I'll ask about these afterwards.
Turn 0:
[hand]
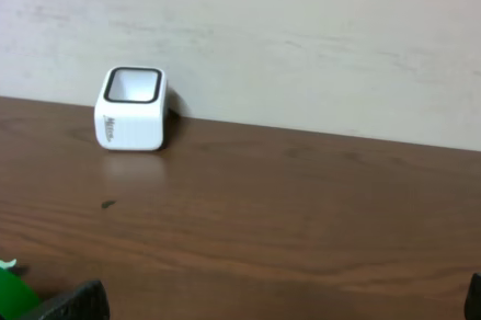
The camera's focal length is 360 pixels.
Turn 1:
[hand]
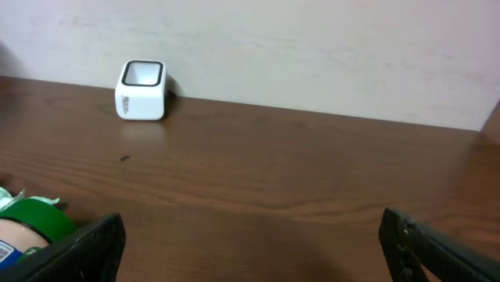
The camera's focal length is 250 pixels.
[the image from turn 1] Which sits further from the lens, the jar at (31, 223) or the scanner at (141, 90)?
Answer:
The scanner lies farther out.
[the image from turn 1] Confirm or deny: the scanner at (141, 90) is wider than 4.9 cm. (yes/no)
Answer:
Yes.
